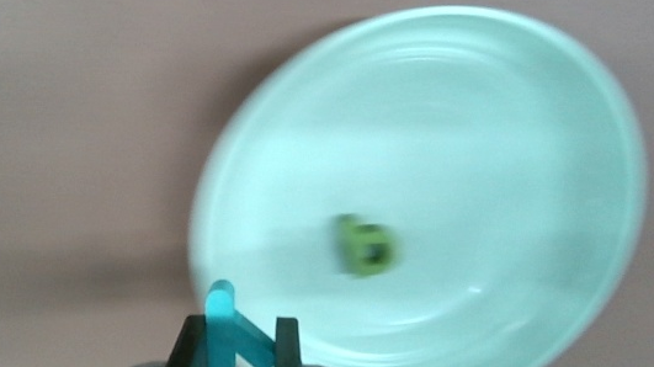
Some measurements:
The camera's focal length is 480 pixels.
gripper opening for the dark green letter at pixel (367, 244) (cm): 2.6
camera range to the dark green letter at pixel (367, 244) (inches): 8.9
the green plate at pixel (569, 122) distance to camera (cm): 21.0
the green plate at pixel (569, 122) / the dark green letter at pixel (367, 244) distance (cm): 10.5
